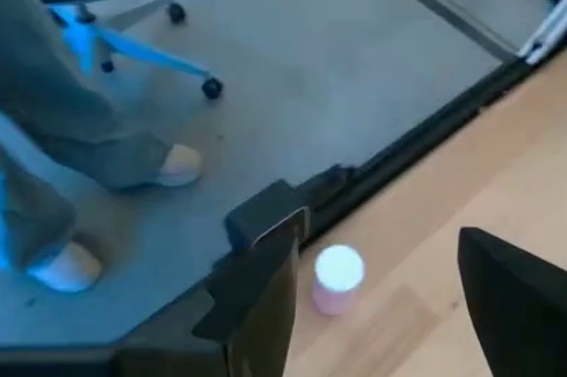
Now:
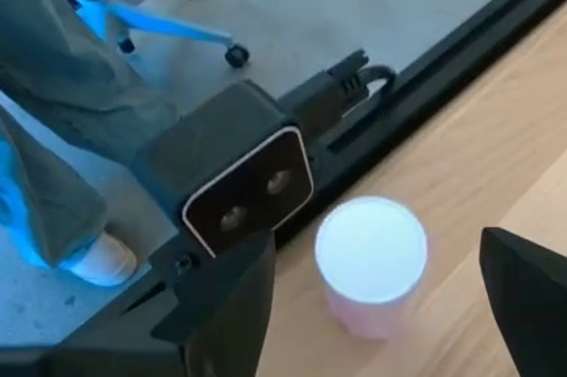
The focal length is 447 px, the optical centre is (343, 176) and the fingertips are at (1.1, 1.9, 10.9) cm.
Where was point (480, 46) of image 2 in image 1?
[413, 149]
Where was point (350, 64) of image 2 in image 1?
[335, 171]
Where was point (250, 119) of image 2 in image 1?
[284, 202]
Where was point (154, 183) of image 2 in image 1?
[236, 230]
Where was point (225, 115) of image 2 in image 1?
[273, 203]
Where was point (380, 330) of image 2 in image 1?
[336, 307]
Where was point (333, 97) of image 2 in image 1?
[325, 188]
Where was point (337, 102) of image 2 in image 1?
[326, 190]
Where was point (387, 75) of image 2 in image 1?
[353, 169]
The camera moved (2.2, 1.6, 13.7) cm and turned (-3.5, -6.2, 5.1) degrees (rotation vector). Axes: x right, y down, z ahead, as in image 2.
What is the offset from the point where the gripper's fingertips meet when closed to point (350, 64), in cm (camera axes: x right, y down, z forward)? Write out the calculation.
In image 1: (335, 171)
Lens distortion: small
Corrected for the turn = (335, 171) rotated by (3.5, 6.2, -5.1) degrees = (382, 142)
Parallax in y = 142 - 64 = 78 px
Pixels from centre = 142 - 176 = -34 px
Depth = (focal length * move down - pixels from centre * move ahead) / parallax = (447 * 1.6 - (-34) * 13.7) / 78 = (715.2 - (-465.8)) / 78 = 1181 / 78 = 15.1 cm
Right of the camera = (x - centre x) * depth / focal length = (350 - 343) * 15.1 / 447 = 0.2 cm
Down from the camera = (y - centre y) * depth / focal length = (64 - 176) * 15.1 / 447 = -3.8 cm
Offset = (right, down, depth) - fingertips = (0.2, -3.8, 15.1) - (1.1, 1.9, 10.9) = (-0.9, -5.7, 4.2) cm
Would closing now pinch that exact spot? no
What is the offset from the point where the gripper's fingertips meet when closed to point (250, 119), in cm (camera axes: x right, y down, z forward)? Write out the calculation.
In image 1: (284, 202)
Lens distortion: small
Corrected for the turn = (284, 202) rotated by (3.5, 6.2, -5.1) degrees = (334, 178)
Parallax in x = 334 - 250 = 84 px
Pixels from centre = 334 - 343 = -9 px
Depth = (focal length * move right - pixels from centre * move ahead) / parallax = (447 * 2.2 - (-9) * 13.7) / 84 = (983.4 - (-123.3)) / 84 = 1106.7 / 84 = 13.2 cm
Right of the camera = (x - centre x) * depth / focal length = (250 - 343) * 13.2 / 447 = -2.7 cm
Down from the camera = (y - centre y) * depth / focal length = (119 - 176) * 13.2 / 447 = -1.7 cm
Offset = (right, down, depth) - fingertips = (-2.7, -1.7, 13.2) - (1.1, 1.9, 10.9) = (-3.8, -3.6, 2.3) cm
Would closing now pinch that exact spot? no
